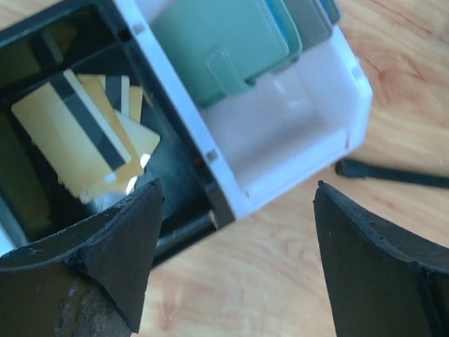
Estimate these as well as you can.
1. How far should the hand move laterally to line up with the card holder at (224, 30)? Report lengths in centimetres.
My estimate is 1.0cm to the left.
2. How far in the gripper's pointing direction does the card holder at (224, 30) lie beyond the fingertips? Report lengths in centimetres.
About 12.7cm along the axis.
